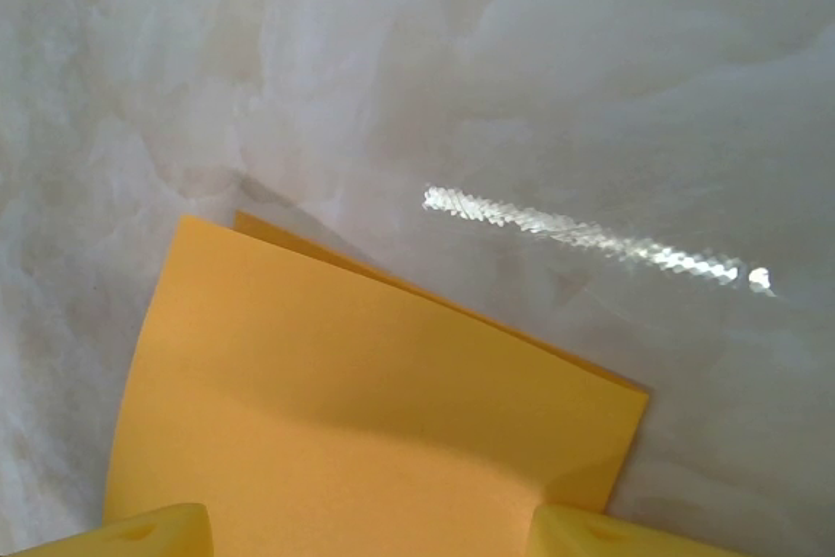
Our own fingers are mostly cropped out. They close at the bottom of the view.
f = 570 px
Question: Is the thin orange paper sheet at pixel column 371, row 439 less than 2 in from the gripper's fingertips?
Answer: Yes.

